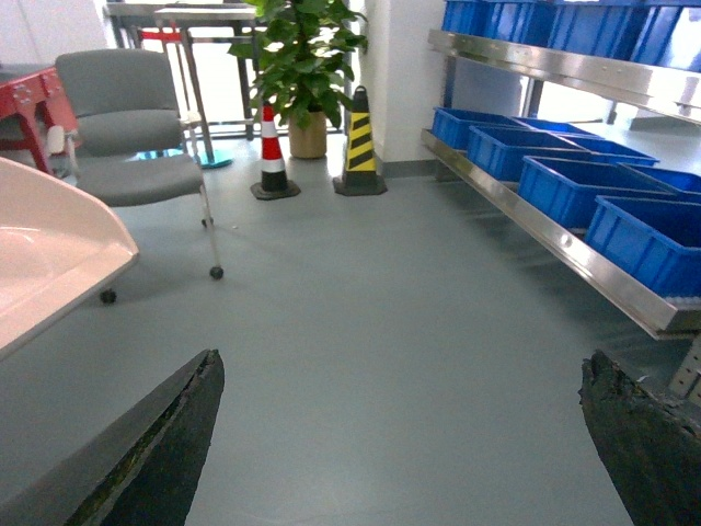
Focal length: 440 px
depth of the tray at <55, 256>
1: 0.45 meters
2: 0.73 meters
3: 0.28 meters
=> 3
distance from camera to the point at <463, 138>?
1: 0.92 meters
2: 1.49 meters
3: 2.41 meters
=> 3
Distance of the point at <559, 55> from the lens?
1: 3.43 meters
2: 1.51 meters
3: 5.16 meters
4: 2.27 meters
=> 2
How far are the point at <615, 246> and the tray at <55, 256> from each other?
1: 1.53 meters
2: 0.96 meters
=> 1
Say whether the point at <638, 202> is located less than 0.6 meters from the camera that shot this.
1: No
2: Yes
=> 1
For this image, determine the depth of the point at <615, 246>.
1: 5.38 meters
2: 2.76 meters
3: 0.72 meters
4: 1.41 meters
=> 4
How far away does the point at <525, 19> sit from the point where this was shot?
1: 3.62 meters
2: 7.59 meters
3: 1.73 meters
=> 3
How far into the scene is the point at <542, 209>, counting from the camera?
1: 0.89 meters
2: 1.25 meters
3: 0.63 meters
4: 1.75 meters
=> 4
